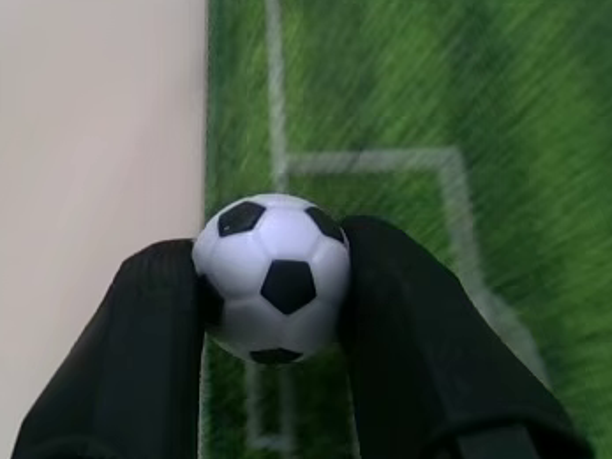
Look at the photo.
- So is the soccer ball at (272, 278) further from the camera than 10cm, would you say? Answer yes or no.
- No
- How far into the scene is the point at (477, 263), counting from the camera? Reply in plain English.
- Measured from the camera, the point at (477, 263) is 11.9cm away.
- Estimate how far from the lens the point at (106, 207) is. Reply in plain English.
- The z-distance from the camera to the point at (106, 207) is 12.2cm.
